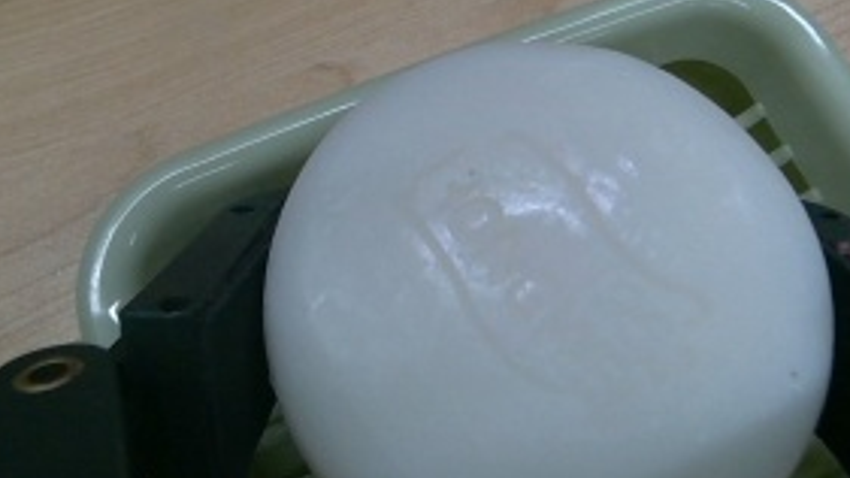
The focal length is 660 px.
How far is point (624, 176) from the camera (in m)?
0.07
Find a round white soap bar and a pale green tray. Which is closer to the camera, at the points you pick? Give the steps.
Round white soap bar: at (545, 301), depth ≈ 6.6 cm
Pale green tray: at (712, 22), depth ≈ 11.1 cm
Comparison: 6.6 < 11.1
Closer: round white soap bar
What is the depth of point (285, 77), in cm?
13.9
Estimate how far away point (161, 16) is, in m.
0.14
